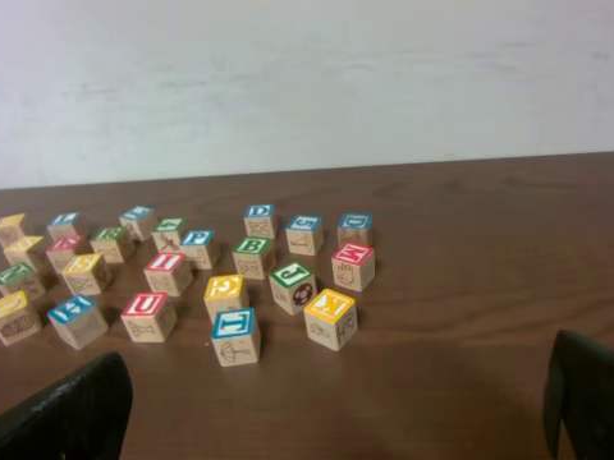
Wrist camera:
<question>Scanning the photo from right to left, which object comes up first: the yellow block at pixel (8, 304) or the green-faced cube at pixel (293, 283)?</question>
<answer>The green-faced cube</answer>
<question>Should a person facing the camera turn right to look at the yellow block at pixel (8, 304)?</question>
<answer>Yes</answer>
